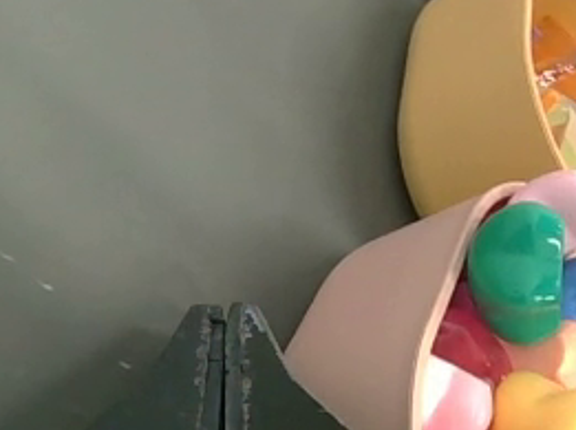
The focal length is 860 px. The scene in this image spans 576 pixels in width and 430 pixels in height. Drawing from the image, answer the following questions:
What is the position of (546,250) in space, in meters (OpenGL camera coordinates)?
(0.042, -0.006, -0.146)

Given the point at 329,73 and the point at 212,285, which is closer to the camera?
the point at 212,285

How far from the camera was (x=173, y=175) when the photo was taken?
0.16 meters

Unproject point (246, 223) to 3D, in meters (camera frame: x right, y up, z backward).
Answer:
(-0.009, -0.002, -0.174)

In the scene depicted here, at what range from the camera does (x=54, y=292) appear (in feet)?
0.45

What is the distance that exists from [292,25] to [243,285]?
0.07 meters

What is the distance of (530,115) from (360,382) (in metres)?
0.08

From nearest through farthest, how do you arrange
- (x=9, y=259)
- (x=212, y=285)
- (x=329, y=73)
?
(x=9, y=259), (x=212, y=285), (x=329, y=73)

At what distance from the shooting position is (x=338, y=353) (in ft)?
0.48

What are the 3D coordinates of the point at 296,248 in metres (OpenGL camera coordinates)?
(0.002, -0.007, -0.183)

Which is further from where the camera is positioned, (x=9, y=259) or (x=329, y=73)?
(x=329, y=73)

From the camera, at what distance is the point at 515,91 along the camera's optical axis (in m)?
0.19

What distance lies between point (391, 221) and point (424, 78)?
37 mm

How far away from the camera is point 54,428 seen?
0.13 metres

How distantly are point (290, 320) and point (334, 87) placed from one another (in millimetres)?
66

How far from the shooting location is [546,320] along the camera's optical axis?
0.15 meters

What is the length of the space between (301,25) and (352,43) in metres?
0.02

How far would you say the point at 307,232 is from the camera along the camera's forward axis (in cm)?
18.7

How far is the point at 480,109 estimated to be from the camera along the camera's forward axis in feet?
0.65

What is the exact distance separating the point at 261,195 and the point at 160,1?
0.04 meters

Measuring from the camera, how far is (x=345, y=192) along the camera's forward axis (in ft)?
0.66

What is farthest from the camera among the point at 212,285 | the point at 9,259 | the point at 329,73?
the point at 329,73
